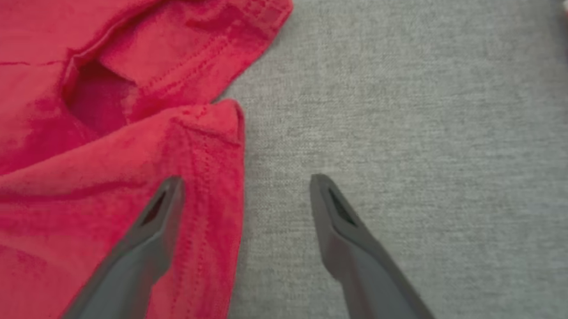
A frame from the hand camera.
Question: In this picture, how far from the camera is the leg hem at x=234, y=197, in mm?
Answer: 106 millimetres

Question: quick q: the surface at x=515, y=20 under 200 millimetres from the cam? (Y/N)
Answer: Y

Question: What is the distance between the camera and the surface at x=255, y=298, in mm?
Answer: 106 millimetres

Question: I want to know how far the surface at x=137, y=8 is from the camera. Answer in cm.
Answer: 10.7 centimetres

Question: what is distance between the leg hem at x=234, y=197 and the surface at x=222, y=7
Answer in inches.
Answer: 2.8 inches

